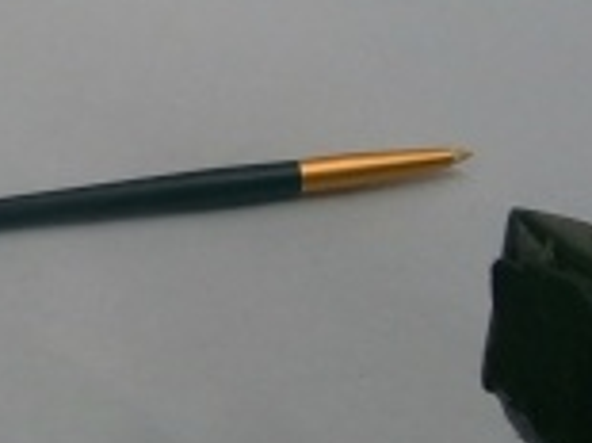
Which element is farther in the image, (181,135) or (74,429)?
(181,135)

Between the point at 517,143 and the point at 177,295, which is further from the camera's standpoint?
the point at 517,143

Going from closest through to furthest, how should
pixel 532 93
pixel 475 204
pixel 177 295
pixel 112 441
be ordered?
pixel 112 441, pixel 177 295, pixel 475 204, pixel 532 93

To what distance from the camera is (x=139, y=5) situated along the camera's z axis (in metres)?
0.229

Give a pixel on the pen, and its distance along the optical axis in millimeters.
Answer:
[162, 189], 185 millimeters

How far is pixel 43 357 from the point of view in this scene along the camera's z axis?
16.1 cm

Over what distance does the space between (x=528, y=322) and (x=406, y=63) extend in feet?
0.456

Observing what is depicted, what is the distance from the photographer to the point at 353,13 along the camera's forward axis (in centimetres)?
23.7

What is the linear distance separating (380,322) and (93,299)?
5.9 cm

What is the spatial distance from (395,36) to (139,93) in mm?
71

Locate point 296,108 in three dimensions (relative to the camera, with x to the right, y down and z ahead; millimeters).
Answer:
(-1, -28, 212)

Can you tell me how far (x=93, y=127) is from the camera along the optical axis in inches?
7.87

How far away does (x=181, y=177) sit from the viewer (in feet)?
0.615

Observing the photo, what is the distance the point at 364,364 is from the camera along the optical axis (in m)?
0.171

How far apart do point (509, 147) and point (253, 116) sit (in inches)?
2.37

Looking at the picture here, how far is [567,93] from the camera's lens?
22.6 centimetres

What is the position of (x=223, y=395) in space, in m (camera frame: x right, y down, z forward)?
(-0.014, 0.034, 0.163)

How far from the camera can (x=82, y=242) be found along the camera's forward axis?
0.179m
